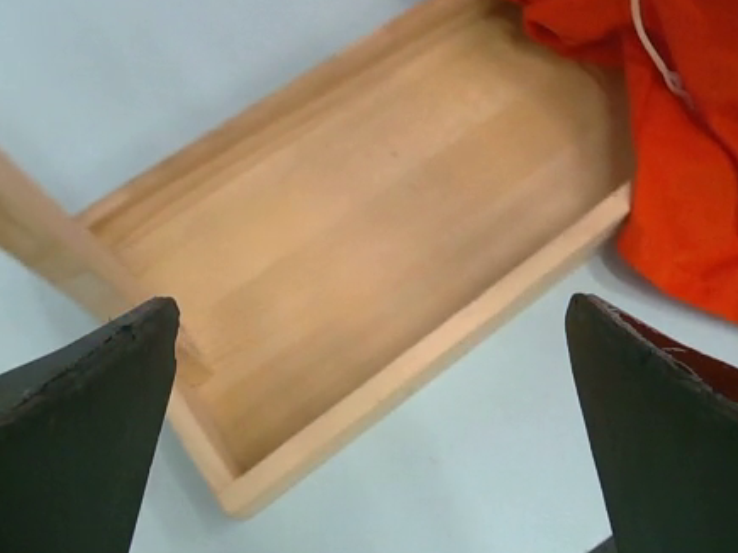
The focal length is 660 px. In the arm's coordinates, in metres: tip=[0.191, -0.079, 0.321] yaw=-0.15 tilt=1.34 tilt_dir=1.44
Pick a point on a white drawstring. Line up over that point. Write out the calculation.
White drawstring: pixel (669, 73)
Where the gripper would land: (417, 471)
Error right in the image ≈ 0.188 m
Error up in the image ≈ 0.253 m
Image right, in the arm's axes = (cos(yaw), sin(yaw)) = (cos(-0.15), sin(-0.15)) = (0.989, -0.149)
Image up, in the arm's axes = (-sin(yaw), cos(yaw)) = (0.149, 0.989)
Move = error right × image right + error up × image up = 0.188 × (0.989, -0.149) + 0.253 × (0.149, 0.989) = (0.224, 0.222) m
Target = tip + move = (0.191, -0.079) + (0.224, 0.222) = (0.415, 0.143) m
Distance to move = √(0.224² + 0.222²) = 0.315 m
Lined up before the move (within 0.02 m)? 0.315 ≥ 0.02, so no
